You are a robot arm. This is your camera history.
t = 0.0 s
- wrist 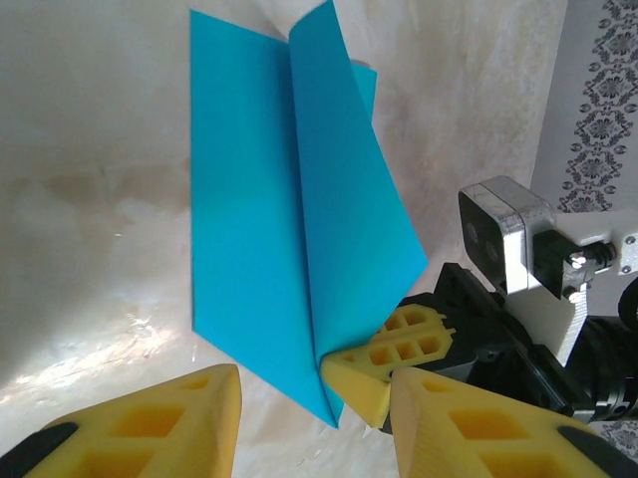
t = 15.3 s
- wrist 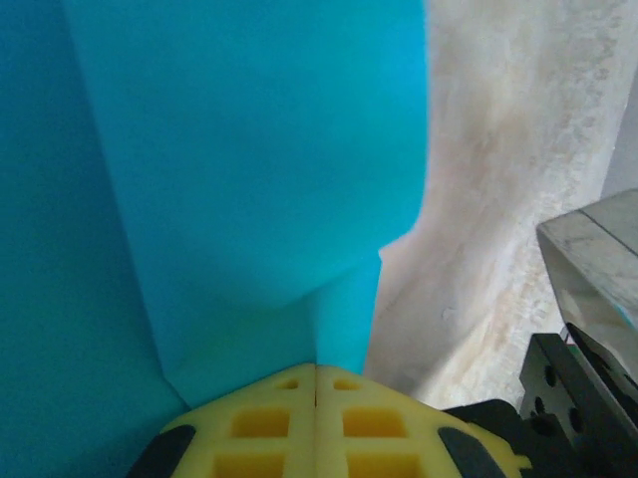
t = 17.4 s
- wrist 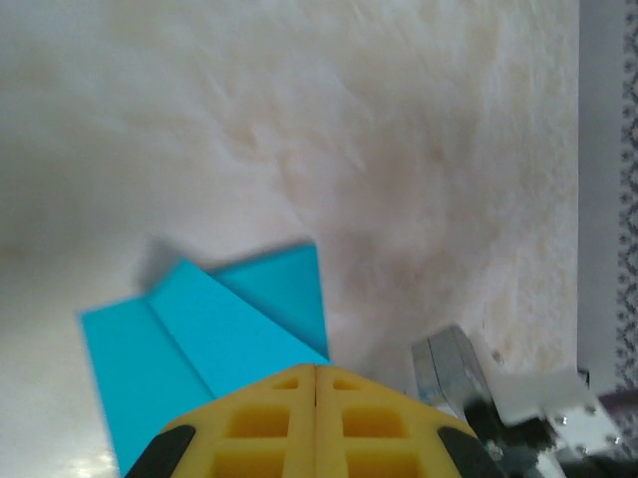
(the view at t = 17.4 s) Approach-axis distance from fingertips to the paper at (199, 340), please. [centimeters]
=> About 4.1 centimeters.
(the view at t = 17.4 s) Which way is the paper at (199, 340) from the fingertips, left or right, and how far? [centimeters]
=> It's 4.1 centimeters to the left.
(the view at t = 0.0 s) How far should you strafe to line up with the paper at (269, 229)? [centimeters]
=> Looks like 1.8 centimeters to the left.
